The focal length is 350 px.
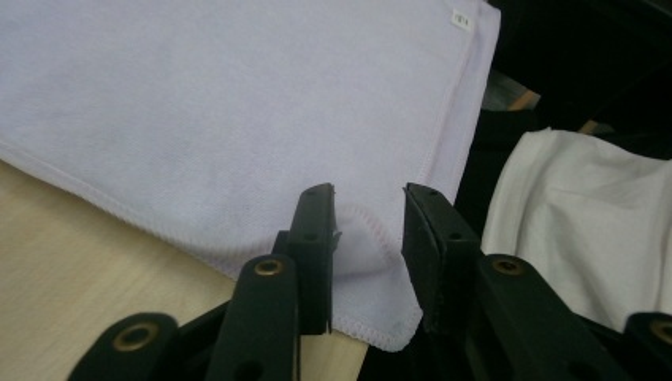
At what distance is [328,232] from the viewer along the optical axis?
0.267 ft

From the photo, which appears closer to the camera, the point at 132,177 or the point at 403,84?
the point at 132,177

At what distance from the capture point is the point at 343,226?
16.4 centimetres

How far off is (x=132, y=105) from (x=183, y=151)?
36 millimetres

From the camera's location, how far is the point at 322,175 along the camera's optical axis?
17.8cm

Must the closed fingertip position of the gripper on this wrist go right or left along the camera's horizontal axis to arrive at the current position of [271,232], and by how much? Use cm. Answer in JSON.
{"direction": "left", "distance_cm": 3.8}

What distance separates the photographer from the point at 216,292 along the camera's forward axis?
0.134m

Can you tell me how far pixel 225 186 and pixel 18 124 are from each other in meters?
0.087

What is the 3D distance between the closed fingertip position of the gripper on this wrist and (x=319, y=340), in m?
0.062

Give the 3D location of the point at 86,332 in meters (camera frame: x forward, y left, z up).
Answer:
(0.123, 0.090, -0.051)

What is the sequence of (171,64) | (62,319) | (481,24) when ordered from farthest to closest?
(481,24), (171,64), (62,319)

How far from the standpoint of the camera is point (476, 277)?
0.236 feet

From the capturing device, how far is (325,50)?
225mm

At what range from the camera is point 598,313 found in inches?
7.91

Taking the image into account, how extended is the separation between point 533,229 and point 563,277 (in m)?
0.034

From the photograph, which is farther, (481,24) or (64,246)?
(481,24)

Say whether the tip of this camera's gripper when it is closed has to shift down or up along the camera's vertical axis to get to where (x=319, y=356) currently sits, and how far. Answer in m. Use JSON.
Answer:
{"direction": "down", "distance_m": 0.059}

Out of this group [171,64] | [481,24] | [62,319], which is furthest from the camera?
[481,24]

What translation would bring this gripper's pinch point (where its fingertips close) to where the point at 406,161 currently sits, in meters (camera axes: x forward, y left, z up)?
(0.084, -0.031, 0.024)

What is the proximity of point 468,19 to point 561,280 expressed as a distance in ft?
0.711

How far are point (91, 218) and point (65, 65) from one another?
3.51 inches

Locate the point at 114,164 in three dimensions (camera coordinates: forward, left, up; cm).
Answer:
(14.8, 9.6, 1.1)

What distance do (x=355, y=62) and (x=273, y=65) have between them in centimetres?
5.6

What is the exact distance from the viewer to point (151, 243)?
0.139 metres

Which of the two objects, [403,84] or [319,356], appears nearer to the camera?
[319,356]

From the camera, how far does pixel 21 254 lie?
0.422 feet

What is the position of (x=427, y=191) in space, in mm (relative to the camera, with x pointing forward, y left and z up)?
(100, -26, 0)
